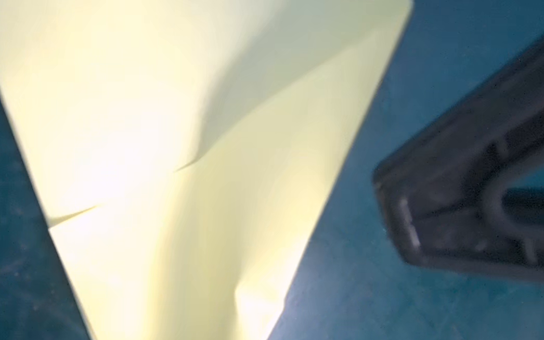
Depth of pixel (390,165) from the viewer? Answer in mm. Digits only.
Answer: 67
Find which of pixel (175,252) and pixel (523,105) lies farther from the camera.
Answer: pixel (175,252)
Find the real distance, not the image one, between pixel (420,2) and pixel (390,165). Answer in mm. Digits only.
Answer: 125
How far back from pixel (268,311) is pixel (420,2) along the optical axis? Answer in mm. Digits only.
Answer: 57
